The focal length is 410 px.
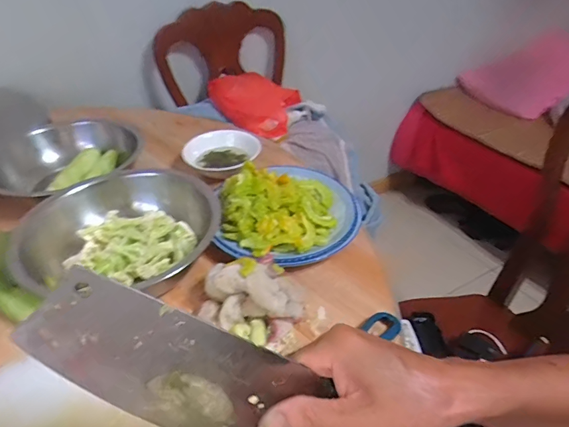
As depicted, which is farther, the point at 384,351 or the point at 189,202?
the point at 189,202

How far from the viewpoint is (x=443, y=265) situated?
1.741m

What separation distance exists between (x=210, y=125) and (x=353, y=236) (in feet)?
1.717

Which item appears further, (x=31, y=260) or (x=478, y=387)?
(x=31, y=260)

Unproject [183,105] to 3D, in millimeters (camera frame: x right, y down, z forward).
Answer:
(-288, -307, 1170)

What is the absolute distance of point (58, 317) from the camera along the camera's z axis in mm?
231

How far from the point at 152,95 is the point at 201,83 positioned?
148 mm

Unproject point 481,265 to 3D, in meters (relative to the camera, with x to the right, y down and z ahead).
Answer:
(0.765, 0.203, 1.598)

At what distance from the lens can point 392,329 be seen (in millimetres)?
513

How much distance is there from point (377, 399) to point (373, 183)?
1.785 m

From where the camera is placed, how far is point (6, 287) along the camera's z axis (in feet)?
1.734

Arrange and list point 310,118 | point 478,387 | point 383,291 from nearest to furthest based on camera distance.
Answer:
point 478,387 → point 383,291 → point 310,118

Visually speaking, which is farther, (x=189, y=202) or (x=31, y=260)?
(x=189, y=202)

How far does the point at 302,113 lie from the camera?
118.5cm

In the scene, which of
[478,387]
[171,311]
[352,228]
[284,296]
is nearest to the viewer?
[171,311]

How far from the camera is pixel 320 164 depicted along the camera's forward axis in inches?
44.72

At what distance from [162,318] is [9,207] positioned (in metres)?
0.637

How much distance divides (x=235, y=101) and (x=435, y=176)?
35.67 inches

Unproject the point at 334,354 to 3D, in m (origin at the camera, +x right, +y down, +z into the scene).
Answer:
(0.032, 0.090, 0.262)

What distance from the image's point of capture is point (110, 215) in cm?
64.2

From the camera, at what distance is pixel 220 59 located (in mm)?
1250

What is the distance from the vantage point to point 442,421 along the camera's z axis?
0.831 feet

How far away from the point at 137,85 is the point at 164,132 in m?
0.407
